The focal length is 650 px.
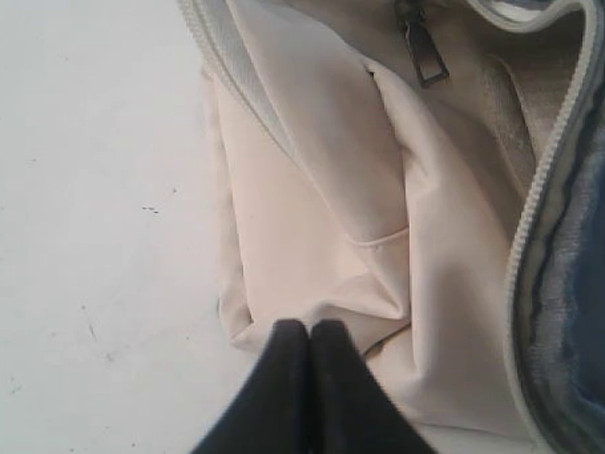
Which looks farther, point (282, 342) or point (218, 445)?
point (282, 342)

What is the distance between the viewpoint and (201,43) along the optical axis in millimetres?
183

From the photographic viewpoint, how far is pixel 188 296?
28.6 cm

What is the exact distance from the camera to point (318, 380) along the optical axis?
3.71 inches

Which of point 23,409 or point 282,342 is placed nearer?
point 282,342

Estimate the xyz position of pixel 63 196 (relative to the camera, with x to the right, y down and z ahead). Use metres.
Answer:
(-0.122, -0.016, 0.333)

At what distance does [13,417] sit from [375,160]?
0.172 m

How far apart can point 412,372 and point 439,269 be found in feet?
0.128

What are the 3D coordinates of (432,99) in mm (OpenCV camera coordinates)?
(45, -44, 226)

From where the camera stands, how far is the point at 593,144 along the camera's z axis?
13.3cm

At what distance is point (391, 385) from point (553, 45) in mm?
116

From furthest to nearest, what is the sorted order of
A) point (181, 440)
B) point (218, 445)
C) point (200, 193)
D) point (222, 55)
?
point (200, 193) > point (181, 440) > point (222, 55) > point (218, 445)

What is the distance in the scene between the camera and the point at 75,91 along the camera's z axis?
39.6 centimetres

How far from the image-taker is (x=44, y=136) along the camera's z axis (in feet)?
1.206

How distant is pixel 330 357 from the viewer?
10.0 centimetres

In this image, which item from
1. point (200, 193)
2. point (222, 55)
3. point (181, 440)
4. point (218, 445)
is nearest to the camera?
point (218, 445)

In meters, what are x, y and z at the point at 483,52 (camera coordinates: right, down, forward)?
(0.064, -0.061, 0.229)

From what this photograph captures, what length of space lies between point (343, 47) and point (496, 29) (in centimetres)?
5.9

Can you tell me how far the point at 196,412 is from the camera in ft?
0.822

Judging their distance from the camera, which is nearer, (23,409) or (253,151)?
(23,409)

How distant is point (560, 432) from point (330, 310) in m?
0.091

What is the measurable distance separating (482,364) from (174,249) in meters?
0.157

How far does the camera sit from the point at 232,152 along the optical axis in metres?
0.348
